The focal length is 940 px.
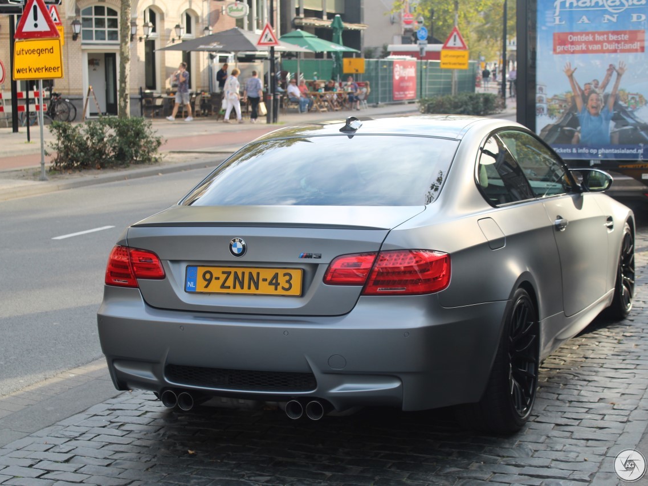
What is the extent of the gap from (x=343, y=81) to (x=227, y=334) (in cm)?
4182

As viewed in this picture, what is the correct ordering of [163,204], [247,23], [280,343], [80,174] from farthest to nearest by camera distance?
[247,23]
[80,174]
[163,204]
[280,343]

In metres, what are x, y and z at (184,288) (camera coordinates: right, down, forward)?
(-0.63, 0.20, 4.26)

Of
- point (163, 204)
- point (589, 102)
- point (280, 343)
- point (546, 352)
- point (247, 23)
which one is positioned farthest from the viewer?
point (247, 23)

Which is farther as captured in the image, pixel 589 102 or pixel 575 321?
pixel 589 102

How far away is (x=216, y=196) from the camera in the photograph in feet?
16.0

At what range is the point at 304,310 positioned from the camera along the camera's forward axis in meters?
4.01

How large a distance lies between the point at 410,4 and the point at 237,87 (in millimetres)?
31553

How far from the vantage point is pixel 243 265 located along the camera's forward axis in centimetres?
415

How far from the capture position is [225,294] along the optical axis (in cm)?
417

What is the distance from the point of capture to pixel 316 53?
5798 centimetres

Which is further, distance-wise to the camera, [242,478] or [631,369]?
[631,369]

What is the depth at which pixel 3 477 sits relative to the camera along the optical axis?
14.1ft

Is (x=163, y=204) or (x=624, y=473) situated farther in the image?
(x=163, y=204)

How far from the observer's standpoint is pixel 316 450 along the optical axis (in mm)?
4547

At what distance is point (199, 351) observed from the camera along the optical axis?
415 centimetres

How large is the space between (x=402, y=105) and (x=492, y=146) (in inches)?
1647

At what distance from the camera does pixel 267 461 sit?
4409mm

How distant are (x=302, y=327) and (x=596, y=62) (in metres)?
7.41

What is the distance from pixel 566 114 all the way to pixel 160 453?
7.37 meters

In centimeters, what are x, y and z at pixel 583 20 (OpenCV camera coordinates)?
(285, -244, 1029)

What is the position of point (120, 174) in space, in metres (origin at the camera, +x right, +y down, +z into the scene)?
(-3.85, -1.31, 17.85)

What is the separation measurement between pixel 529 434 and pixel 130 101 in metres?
31.9
